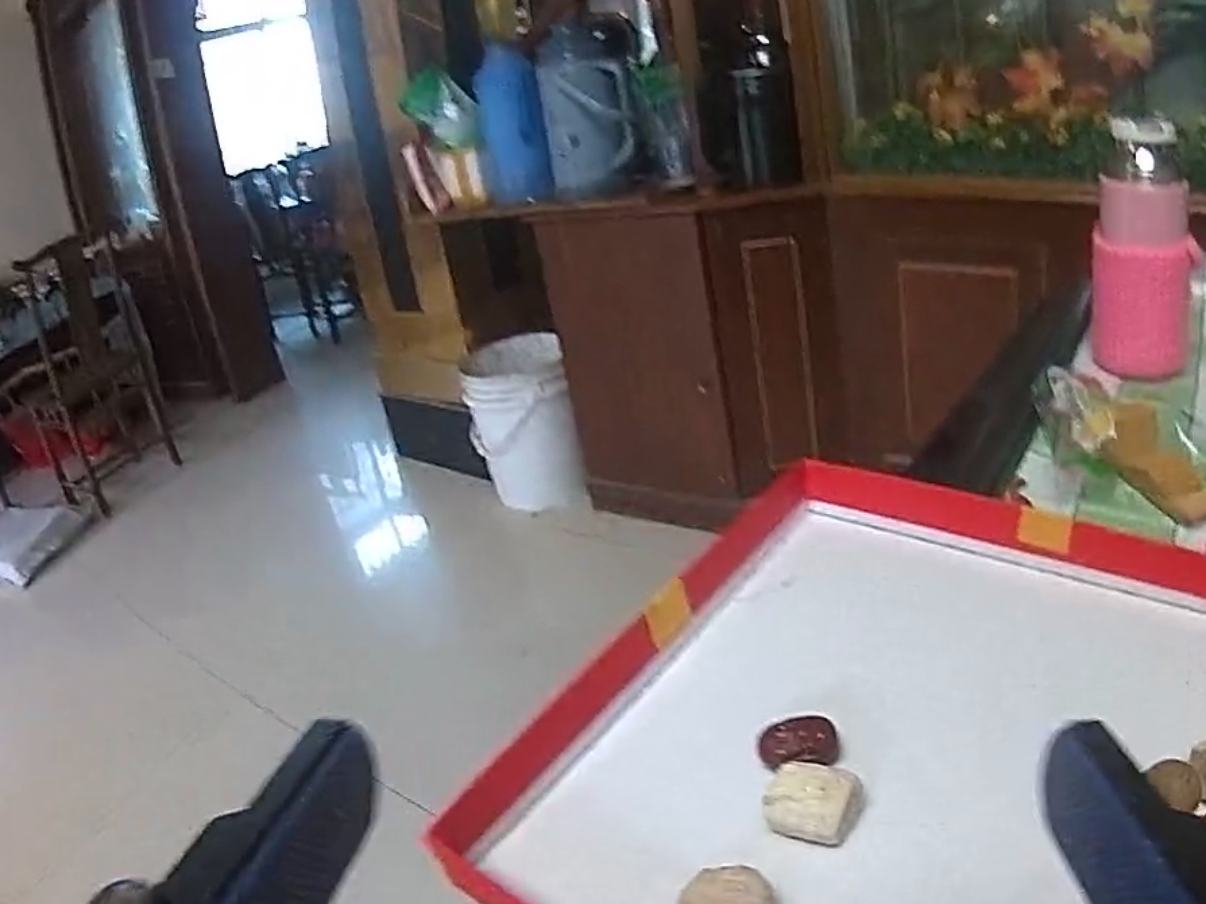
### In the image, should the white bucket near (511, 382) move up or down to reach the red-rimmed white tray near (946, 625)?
down

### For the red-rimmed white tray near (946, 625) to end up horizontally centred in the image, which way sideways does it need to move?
left

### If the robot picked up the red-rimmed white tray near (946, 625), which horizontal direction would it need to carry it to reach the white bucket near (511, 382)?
left

